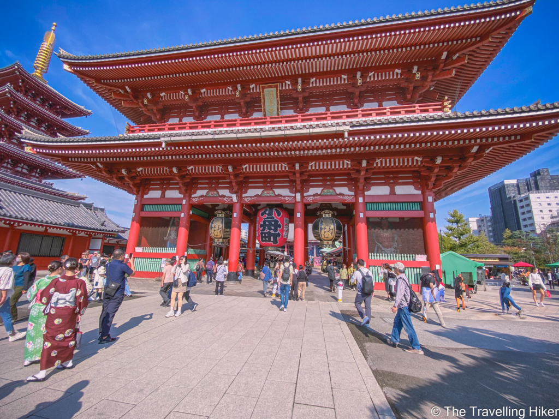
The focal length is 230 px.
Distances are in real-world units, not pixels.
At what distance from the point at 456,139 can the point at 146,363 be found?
483 inches

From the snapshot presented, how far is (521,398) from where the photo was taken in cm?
305

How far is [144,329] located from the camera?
515cm

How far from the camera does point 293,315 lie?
678cm

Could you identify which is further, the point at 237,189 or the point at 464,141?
the point at 237,189

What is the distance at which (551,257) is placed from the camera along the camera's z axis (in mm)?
34781

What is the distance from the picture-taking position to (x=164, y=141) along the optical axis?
1050 cm

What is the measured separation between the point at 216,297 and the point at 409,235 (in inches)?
376

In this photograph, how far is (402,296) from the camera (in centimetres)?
472

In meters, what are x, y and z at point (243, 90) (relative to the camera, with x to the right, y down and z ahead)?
(-2.10, -6.86, 13.05)

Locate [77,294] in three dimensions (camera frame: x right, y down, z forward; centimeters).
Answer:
(-311, 130, 347)

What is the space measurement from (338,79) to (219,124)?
6.87 m

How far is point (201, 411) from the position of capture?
8.22ft

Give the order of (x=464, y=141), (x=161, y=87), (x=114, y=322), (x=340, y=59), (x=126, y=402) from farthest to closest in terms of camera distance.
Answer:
(x=161, y=87) → (x=340, y=59) → (x=464, y=141) → (x=114, y=322) → (x=126, y=402)

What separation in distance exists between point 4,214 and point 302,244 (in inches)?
629

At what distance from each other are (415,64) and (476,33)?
2318 mm

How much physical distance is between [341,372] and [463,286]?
8.68 meters

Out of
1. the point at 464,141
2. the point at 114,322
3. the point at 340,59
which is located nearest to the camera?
the point at 114,322

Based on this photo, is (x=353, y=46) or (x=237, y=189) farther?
(x=237, y=189)

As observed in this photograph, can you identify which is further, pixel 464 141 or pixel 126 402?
pixel 464 141

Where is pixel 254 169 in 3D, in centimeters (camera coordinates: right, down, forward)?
(-137, -222, 1251)

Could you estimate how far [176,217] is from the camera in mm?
14242

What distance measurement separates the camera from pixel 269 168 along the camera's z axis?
1235cm
